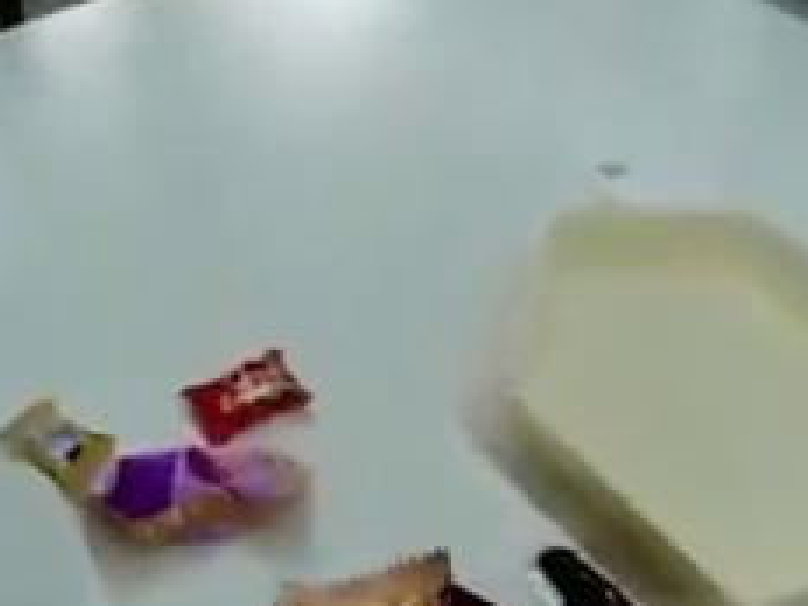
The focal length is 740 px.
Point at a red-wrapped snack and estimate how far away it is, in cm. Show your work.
Location: (257, 387)
Edge pixels: (193, 420), (296, 376)
Apparent span = sqrt((296 - 193)**2 + (420 - 376)**2) = 112 px
Physical span ~ 4.2 cm
Distance from the camera = focal length * physical span / apparent span = 740 * 4.2 / 112 = 27.8 cm
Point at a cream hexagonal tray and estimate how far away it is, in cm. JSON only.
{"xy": [701, 376], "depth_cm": 29.1}
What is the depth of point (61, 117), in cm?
43.9
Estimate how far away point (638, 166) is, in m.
0.411
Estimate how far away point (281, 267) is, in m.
0.336
